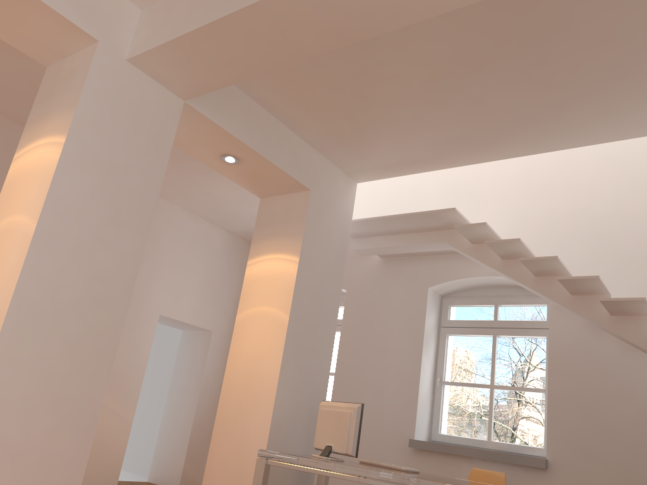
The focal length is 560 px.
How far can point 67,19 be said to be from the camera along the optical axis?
10.9 ft

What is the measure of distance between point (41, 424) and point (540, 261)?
370cm

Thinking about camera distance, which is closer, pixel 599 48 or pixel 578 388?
pixel 599 48

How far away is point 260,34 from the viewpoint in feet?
10.5

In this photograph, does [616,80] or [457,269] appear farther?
[457,269]

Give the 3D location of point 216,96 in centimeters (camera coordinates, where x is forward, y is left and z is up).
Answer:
(426, 81, 111)

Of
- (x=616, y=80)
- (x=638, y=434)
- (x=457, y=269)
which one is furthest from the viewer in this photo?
(x=457, y=269)

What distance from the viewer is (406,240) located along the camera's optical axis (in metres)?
5.85

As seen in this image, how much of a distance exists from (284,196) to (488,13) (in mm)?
2583

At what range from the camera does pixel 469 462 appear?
17.5ft

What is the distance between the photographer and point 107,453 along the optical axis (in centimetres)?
618

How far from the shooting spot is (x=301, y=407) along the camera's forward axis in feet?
15.7

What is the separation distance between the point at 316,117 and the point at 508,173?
2.60 metres

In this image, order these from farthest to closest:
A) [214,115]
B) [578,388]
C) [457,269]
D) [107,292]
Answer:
[457,269], [578,388], [214,115], [107,292]

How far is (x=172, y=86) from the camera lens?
3846mm

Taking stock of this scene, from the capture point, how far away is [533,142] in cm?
456

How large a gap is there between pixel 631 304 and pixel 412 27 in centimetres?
254

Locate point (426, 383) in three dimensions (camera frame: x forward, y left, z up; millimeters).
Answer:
(6049, -1108, -1525)

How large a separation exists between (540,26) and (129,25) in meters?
2.60

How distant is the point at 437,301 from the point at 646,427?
241cm

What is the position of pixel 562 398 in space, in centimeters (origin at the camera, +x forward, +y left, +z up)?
(508, -216, -142)

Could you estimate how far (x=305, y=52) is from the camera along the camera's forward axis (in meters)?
3.28

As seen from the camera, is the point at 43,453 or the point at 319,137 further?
the point at 319,137
